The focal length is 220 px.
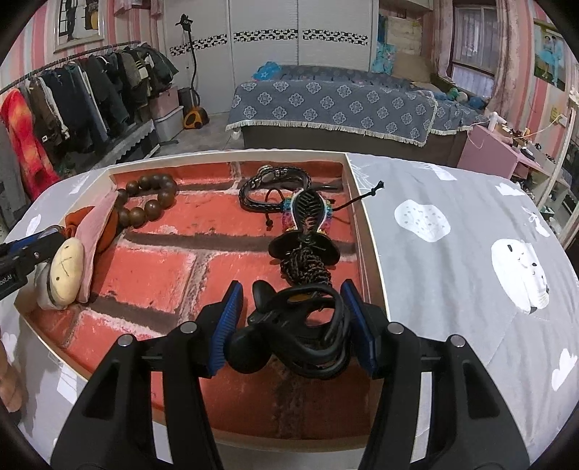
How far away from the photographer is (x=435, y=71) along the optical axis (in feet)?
6.550

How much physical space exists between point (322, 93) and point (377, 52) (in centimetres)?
231.0

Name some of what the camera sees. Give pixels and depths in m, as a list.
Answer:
- grey printed tablecloth [452, 217]: 0.188 m

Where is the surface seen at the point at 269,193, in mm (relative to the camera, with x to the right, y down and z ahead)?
(-19, -36, 221)

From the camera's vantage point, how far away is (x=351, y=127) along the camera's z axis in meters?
1.233

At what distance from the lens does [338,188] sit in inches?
8.93

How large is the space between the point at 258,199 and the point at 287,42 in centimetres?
322.4

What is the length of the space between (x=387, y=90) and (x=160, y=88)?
211.1 cm

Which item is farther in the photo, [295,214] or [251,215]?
[251,215]

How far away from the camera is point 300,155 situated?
225 millimetres

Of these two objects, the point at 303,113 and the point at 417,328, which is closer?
the point at 417,328

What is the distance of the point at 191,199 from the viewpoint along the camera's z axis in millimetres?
223

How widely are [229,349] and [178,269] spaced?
102mm

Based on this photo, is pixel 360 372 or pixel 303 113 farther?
pixel 303 113

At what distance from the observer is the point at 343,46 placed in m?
2.226

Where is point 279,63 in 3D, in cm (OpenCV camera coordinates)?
(-12.7, -231.2, 247.3)

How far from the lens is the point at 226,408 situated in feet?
0.297

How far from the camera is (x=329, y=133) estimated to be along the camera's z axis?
1274 millimetres
